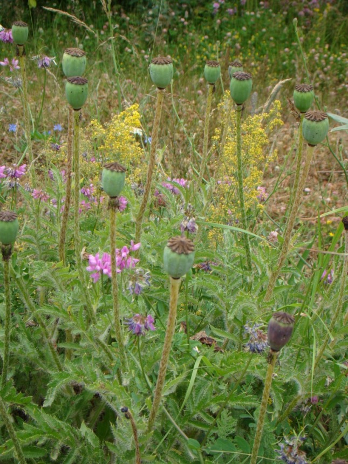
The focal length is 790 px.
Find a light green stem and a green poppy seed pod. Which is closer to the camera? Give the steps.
Light green stem: pixel (77, 217), depth ≈ 70.8 cm
Green poppy seed pod: pixel (178, 256), depth ≈ 57.3 cm
Depths: 57.3 < 70.8
Answer: green poppy seed pod
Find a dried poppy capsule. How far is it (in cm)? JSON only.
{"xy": [279, 330], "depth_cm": 58.4}
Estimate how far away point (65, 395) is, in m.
0.812
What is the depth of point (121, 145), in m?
0.998
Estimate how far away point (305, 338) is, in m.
0.862
